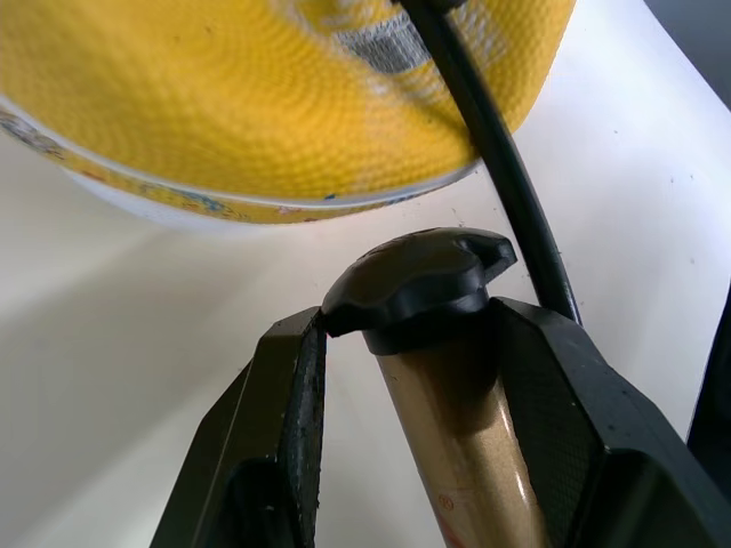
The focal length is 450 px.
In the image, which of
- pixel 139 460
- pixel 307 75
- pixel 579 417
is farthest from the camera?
pixel 139 460

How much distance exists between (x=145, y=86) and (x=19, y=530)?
0.094 metres

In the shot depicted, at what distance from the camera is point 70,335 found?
0.359ft

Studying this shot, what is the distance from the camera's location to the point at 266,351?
0.074 m

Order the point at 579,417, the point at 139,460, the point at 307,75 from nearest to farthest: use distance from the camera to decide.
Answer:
the point at 579,417 → the point at 307,75 → the point at 139,460

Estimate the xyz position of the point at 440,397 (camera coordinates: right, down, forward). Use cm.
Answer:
(1.5, 2.5, 9.0)

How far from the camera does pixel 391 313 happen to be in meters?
0.083

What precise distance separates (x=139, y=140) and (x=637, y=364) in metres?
0.225

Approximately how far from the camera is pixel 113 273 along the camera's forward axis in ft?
0.391

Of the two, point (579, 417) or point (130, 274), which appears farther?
point (130, 274)

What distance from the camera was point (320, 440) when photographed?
86mm

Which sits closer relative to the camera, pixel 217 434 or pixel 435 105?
pixel 217 434

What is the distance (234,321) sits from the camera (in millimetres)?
129

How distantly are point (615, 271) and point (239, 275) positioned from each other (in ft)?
0.626

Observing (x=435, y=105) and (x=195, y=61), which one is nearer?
(x=195, y=61)

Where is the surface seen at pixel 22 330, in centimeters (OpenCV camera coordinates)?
(-8.1, 1.3, 10.5)

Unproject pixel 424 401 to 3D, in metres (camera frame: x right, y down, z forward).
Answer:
(0.012, 0.026, 0.092)

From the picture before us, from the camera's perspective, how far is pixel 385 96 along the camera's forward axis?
0.088m

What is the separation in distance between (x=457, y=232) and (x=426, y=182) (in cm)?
1.2

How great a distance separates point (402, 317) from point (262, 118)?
0.042 metres

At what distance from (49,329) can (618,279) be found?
23.8 centimetres

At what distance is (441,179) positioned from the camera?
9.7cm

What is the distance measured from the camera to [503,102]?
0.103 meters
